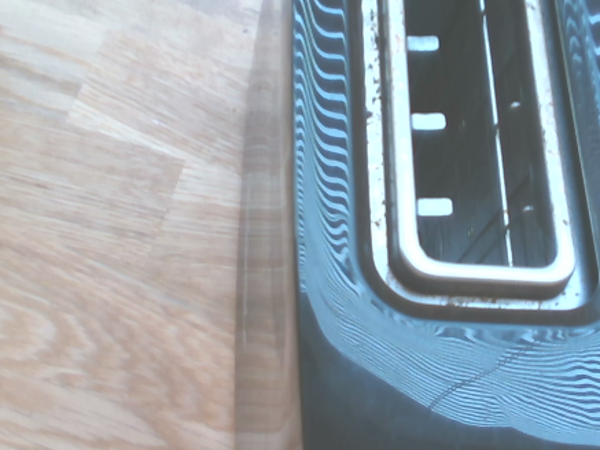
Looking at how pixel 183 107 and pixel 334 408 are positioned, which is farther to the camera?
pixel 183 107

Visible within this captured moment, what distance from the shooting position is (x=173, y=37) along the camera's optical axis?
0.340 meters

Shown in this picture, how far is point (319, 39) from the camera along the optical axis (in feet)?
0.590

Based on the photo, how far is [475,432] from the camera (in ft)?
0.474

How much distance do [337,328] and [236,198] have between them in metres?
0.173

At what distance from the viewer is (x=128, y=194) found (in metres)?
0.312

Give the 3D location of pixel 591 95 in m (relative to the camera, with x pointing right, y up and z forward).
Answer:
(0.064, 0.028, 0.181)

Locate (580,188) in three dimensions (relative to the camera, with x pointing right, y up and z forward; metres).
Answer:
(0.059, 0.008, 0.174)

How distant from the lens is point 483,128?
208mm

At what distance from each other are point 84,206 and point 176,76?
6.6 cm

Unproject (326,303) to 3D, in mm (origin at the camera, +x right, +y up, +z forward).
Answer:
(5, -15, 153)

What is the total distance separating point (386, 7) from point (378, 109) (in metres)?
0.026

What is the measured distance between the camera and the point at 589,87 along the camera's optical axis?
0.182 metres

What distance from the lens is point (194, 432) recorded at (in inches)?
11.09

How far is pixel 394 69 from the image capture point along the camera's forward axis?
0.180 m

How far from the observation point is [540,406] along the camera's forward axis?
0.487 feet

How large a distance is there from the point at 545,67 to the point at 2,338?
7.79 inches

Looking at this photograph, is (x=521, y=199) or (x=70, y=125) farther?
(x=70, y=125)

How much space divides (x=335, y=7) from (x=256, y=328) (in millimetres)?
136

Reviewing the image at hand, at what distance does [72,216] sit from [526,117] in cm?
17.9
